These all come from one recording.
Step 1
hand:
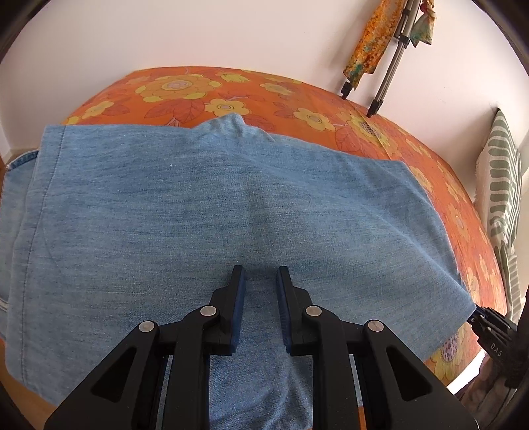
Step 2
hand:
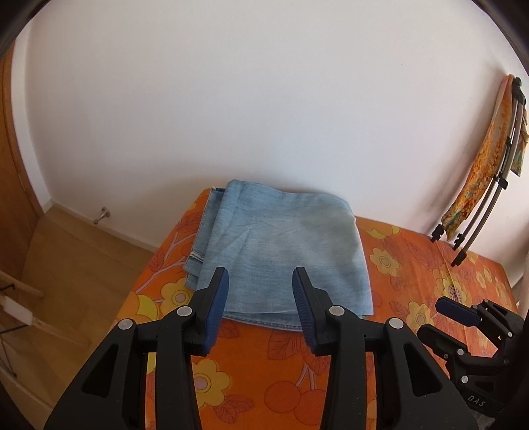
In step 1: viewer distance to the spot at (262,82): 38.0 centimeters
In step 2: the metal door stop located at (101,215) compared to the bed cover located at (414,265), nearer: The bed cover
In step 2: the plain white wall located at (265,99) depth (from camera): 33.7 centimeters
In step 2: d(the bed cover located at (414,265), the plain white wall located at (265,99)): 45.4 centimeters
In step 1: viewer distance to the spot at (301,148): 21.5 centimeters
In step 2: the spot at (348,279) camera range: 26.3 centimeters
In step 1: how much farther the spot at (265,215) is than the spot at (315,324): 7.0 centimeters
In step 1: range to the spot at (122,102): 25.0 centimeters
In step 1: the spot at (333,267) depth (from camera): 12.9 centimeters
